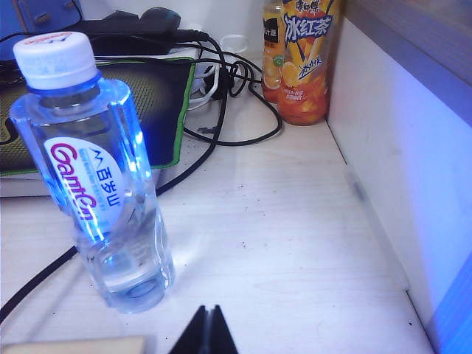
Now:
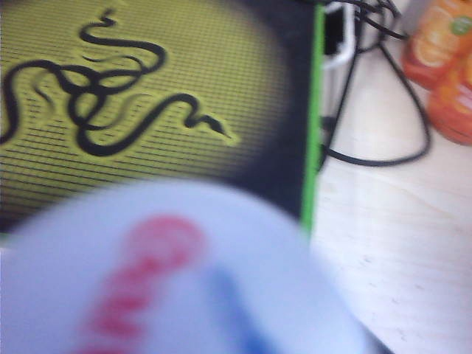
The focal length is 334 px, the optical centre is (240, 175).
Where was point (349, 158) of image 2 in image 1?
[230, 143]
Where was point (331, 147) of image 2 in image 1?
[218, 140]
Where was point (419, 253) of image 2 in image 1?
[274, 177]
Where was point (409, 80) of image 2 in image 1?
[269, 102]
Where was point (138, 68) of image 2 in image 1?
hidden
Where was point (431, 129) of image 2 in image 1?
[284, 122]
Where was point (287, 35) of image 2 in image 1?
[172, 80]
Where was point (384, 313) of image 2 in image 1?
[252, 205]
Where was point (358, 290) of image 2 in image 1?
[235, 199]
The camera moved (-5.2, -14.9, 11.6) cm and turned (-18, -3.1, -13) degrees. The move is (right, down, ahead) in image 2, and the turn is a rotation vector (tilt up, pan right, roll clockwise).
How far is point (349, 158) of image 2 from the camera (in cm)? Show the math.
In image 1: (230, 143)
Lens distortion: small
With the camera's turn undone = (230, 143) rotated by (18, 3.1, 13) degrees = (269, 31)
Shift in y = 31 - 158 = -127 px
Pixels from centre = 31 - 175 = -144 px
Depth = (focal length × move down - pixels from centre × move ahead) / shift = (334 × (-14.9) - (-144) × 11.6) / (-127) = (-4976.6 - (-1670.4)) / (-127) = -3306.2 / (-127) = 26.0 cm
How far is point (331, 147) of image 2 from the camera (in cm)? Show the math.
In image 1: (218, 140)
Lens distortion: small
With the camera's turn undone = (218, 140) rotated by (18, 3.1, 13) degrees = (257, 25)
Shift in y = 25 - 147 = -122 px
Pixels from centre = 25 - 175 = -150 px
Depth = (focal length × move down - pixels from centre × move ahead) / shift = (334 × (-14.9) - (-150) × 11.6) / (-122) = (-4976.6 - (-1740)) / (-122) = -3236.6 / (-122) = 26.5 cm
